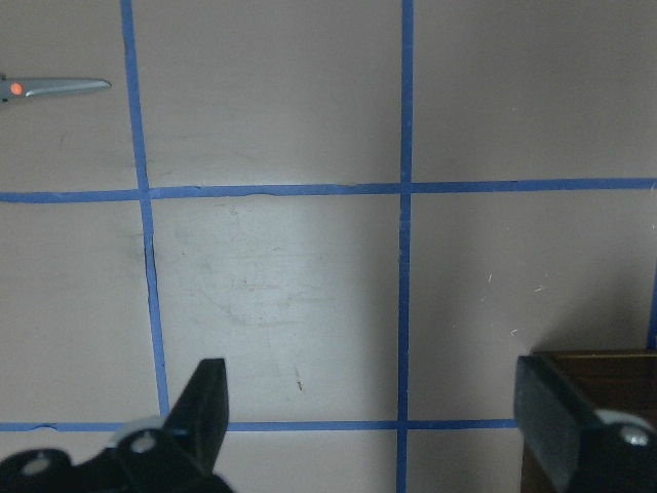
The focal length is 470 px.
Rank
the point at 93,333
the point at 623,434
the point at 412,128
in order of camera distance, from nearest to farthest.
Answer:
1. the point at 623,434
2. the point at 412,128
3. the point at 93,333

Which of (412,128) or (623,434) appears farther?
(412,128)

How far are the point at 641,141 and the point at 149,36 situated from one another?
0.45 meters

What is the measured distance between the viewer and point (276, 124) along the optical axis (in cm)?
42.8

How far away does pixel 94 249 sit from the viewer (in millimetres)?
444

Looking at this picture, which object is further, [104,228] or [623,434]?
[104,228]

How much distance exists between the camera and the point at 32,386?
0.46 metres

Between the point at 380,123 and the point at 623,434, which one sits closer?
the point at 623,434

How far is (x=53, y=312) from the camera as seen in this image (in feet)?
1.48

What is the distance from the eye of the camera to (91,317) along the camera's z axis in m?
0.45

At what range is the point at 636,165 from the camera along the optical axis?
42.9cm

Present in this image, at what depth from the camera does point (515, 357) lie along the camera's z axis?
0.45 m

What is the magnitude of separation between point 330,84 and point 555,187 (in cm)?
22.4

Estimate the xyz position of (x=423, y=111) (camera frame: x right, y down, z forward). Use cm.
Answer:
(8.1, -12.0, 42.5)

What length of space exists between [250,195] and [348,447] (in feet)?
0.85

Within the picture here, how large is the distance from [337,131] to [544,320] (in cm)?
26.2

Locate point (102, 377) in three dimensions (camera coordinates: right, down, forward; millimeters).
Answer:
(-224, 128, 459)

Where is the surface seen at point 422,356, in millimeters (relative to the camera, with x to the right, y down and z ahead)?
(85, 106, 452)

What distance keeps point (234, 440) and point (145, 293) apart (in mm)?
167

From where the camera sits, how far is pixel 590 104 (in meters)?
0.42

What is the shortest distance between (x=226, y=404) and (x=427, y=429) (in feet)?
1.23

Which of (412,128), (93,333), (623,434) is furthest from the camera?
(93,333)

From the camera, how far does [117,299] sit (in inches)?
17.72
